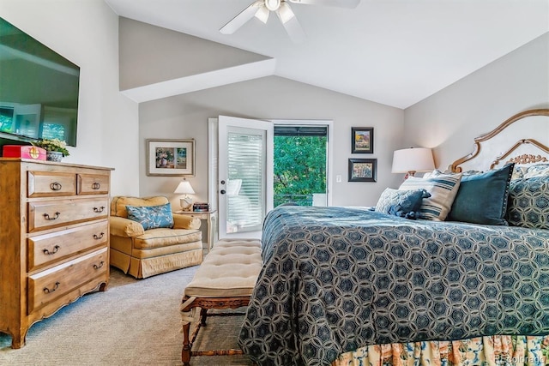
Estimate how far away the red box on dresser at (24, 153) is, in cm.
191.0
